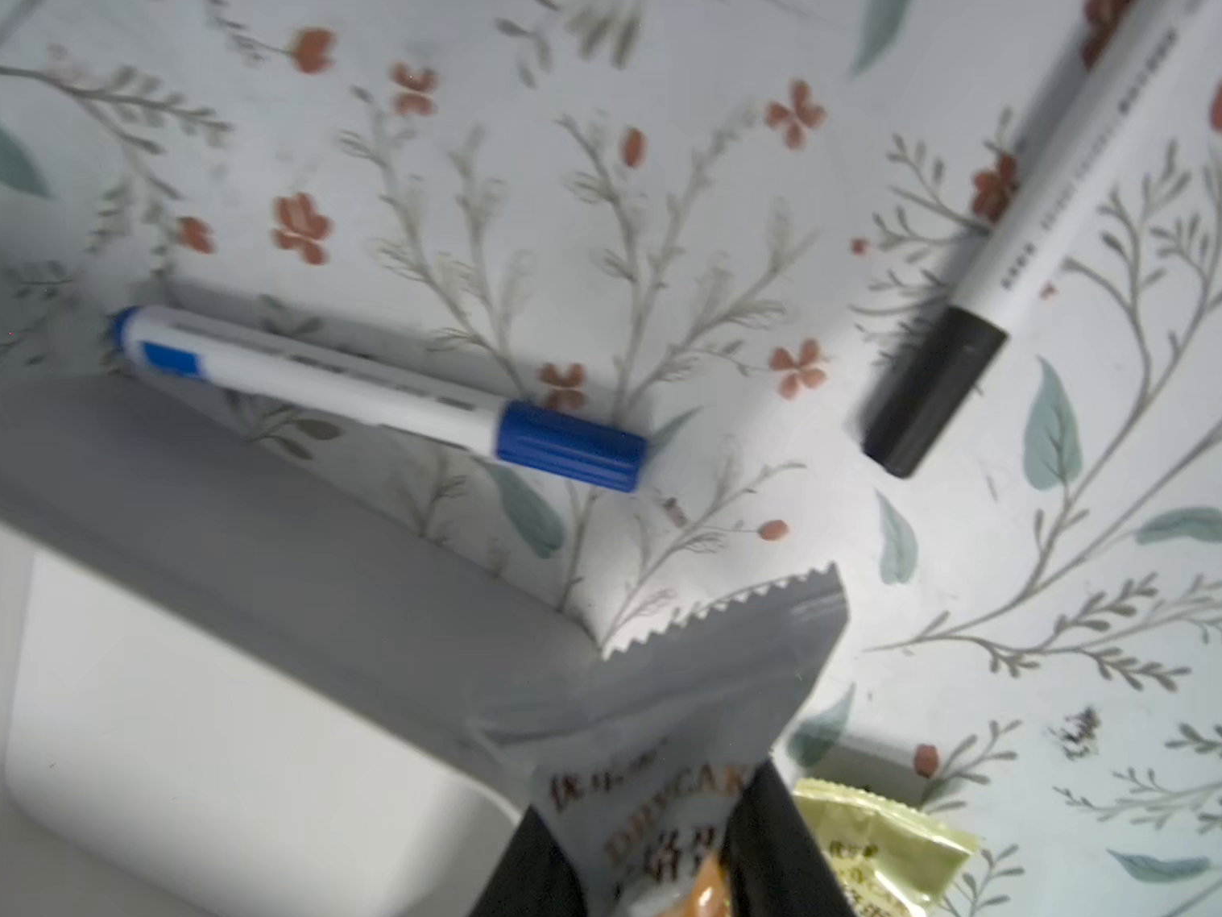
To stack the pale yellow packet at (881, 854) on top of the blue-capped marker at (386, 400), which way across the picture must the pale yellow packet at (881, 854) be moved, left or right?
Left
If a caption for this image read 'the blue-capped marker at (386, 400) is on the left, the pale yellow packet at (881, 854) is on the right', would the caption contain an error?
No
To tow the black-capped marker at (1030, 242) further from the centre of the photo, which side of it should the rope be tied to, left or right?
Right
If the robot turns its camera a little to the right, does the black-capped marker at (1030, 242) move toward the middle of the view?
Yes
